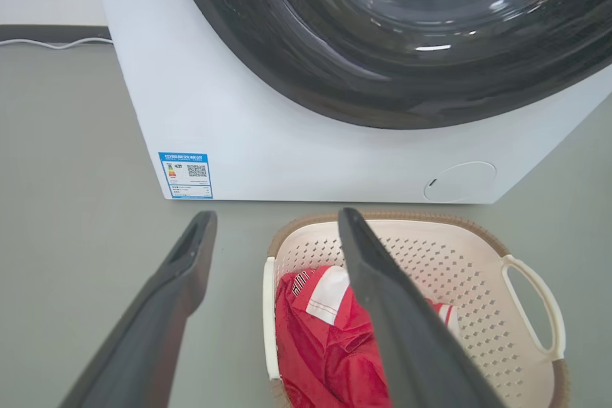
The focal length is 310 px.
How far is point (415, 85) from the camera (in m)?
0.304
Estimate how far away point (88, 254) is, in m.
0.438
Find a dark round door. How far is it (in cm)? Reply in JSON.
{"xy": [414, 31], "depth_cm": 28.1}
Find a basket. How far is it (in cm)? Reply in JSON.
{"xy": [445, 258], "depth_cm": 39.2}
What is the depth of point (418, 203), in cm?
52.4
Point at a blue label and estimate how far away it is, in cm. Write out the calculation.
Pixel: (184, 175)
Opposite edges: (165, 175), (210, 175)
Span in the image = 210 - 165 = 45 px
Physical span: about 6.6 cm
Distance from the camera = focal length * physical span / span in the image = 310 * 6.6 / 45 = 45.5 cm
